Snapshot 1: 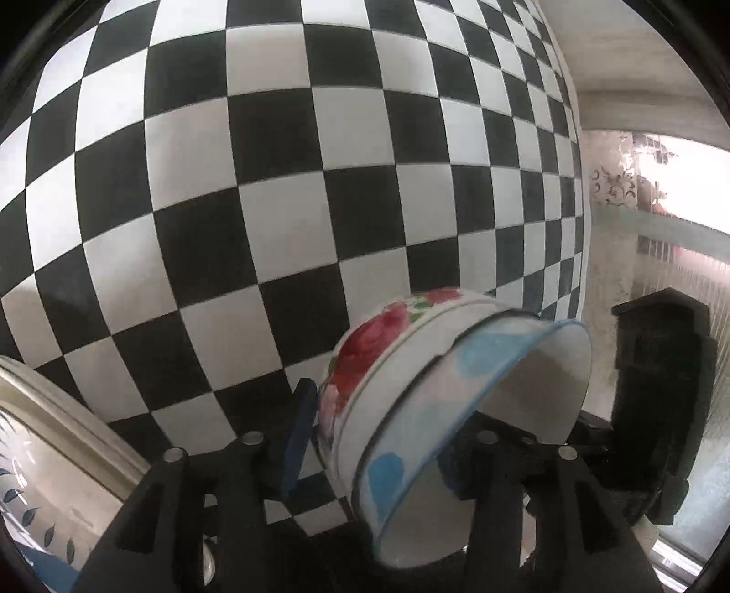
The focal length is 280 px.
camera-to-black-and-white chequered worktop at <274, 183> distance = 10.1cm
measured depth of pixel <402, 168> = 12.5cm
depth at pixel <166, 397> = 10.2cm
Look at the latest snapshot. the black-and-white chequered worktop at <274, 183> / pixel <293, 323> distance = 6.2cm
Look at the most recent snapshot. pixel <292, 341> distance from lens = 12.6cm
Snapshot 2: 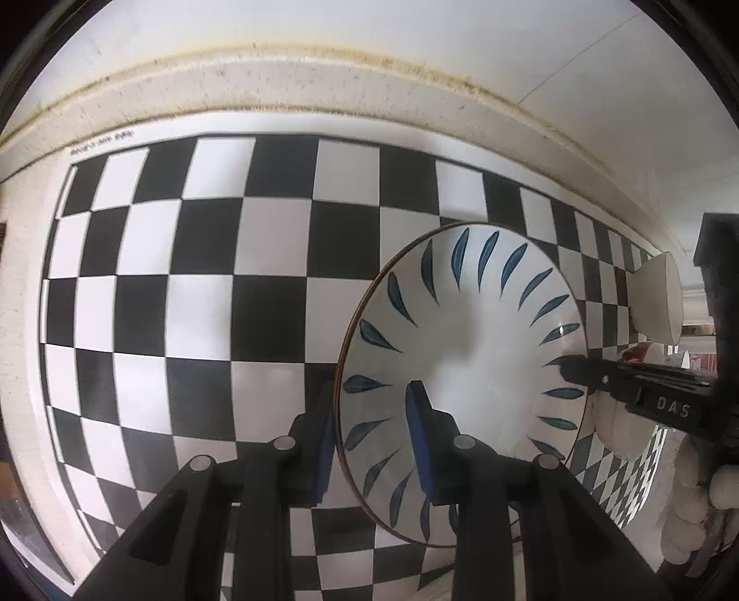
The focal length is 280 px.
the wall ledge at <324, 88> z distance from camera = 13.6cm
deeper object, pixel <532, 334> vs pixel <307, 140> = Pixel <532, 334>
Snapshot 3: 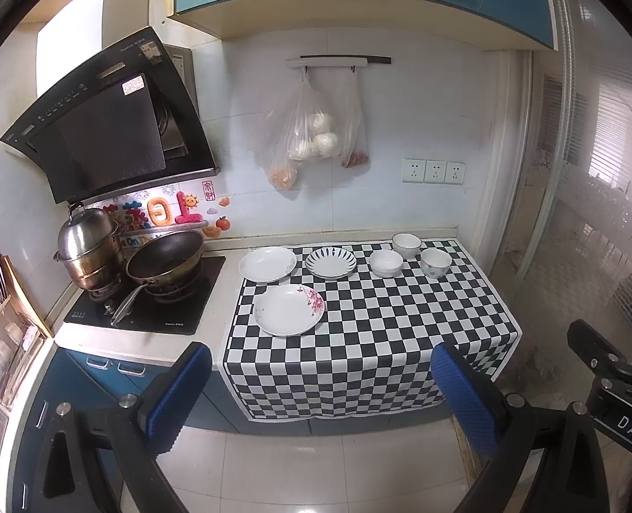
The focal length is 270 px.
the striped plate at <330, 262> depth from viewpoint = 96.8cm
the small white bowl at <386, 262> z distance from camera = 92.5cm
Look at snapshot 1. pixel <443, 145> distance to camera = 13.1cm
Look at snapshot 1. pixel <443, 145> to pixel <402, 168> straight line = 3.3cm
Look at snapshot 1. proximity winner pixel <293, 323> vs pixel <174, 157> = Pixel <174, 157>
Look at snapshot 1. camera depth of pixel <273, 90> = 8.5cm
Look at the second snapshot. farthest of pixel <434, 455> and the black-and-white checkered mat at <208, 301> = The black-and-white checkered mat at <208, 301>
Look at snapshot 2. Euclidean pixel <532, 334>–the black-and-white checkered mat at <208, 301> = 21.2cm
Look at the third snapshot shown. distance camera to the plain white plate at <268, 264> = 98.1cm
